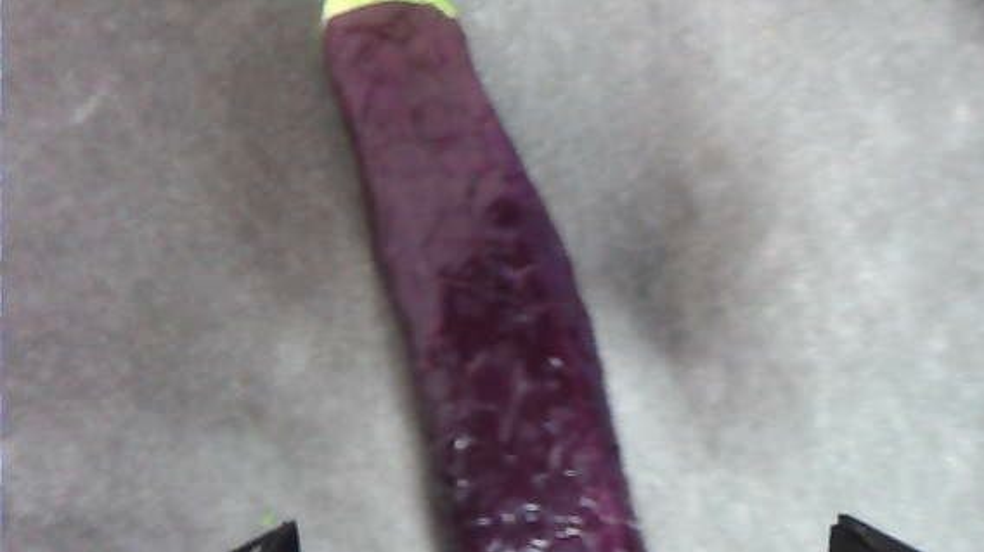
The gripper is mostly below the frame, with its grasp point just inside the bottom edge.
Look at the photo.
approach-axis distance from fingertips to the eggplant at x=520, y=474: 0.5 inches
